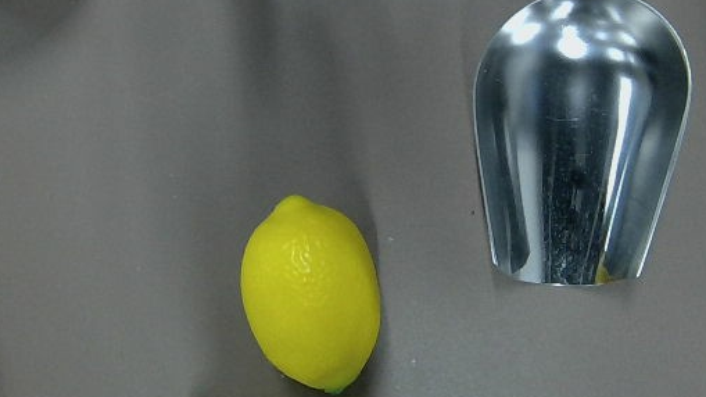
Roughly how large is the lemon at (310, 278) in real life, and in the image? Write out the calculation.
Actual span ~ 8.5 cm
Edge pixels: (310, 201), (310, 386)
Apparent span = 386 - 201 = 185 px
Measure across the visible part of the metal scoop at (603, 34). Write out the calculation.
Actual span ~ 8.0 cm
Edge pixels: (495, 34), (677, 34)
Apparent span = 677 - 495 = 182 px
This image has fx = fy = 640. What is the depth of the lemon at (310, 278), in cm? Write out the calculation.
Distance from the camera = focal length * actual span / apparent span = 640 * 8.5 / 185 = 29.4 cm
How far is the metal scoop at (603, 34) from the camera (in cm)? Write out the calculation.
Distance from the camera = focal length * actual span / apparent span = 640 * 8.0 / 182 = 28.1 cm
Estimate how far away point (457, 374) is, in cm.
33.8
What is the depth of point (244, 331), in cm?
35.1
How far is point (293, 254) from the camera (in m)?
0.290
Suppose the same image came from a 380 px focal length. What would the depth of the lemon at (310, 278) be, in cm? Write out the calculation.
Distance from the camera = focal length * actual span / apparent span = 380 * 8.5 / 185 = 17.5 cm
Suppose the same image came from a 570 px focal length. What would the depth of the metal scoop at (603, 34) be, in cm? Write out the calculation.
Distance from the camera = focal length * actual span / apparent span = 570 * 8.0 / 182 = 25.1 cm
